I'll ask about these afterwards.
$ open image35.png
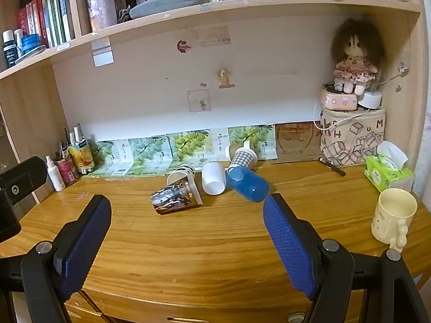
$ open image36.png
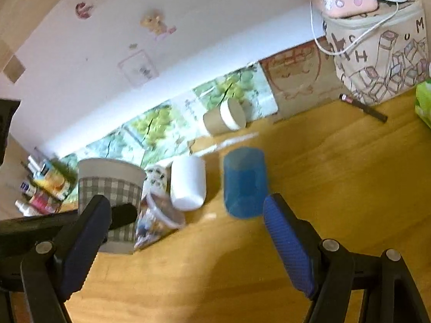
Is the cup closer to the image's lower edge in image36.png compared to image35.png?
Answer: no
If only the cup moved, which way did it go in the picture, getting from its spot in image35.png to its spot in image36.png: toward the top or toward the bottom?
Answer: toward the top
